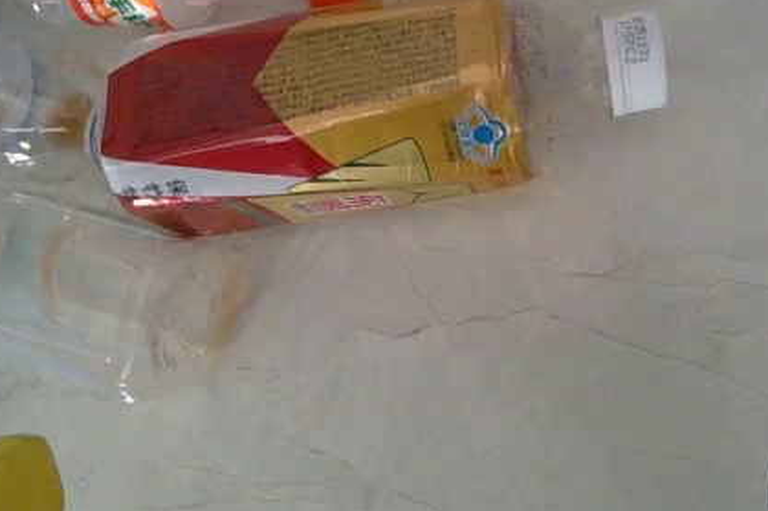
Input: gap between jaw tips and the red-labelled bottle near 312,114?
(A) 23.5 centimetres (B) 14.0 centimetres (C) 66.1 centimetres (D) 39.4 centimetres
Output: (B)
